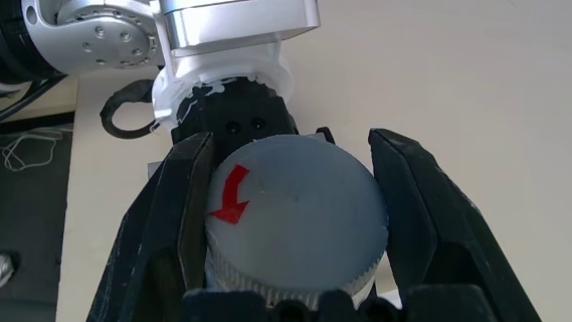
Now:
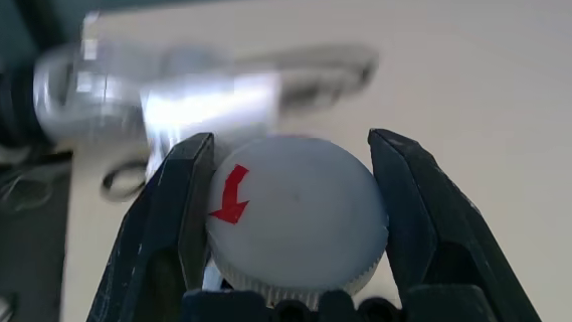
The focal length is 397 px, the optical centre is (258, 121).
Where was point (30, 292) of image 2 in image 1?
[32, 249]
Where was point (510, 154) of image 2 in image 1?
[535, 125]
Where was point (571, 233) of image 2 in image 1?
out of view
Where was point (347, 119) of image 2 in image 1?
[363, 82]
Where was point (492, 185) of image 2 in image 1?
[515, 156]
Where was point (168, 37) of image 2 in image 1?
out of view
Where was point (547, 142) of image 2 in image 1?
out of view
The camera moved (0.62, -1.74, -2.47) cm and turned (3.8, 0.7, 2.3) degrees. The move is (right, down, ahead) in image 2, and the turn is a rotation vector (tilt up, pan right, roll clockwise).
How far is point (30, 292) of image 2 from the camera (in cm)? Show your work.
Match in image 1: (32, 249)
Lens distortion: small
With the camera's turn undone = (32, 249) rotated by (-3.8, -0.7, -2.3) degrees = (26, 289)
Parallax in x = 26 − 30 = -4 px, too small to triangulate
Estimated depth ≈ 89.1 cm
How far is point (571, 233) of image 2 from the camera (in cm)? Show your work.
Match in image 1: out of view, so can't triangulate
Estimated depth ≈ 38.3 cm
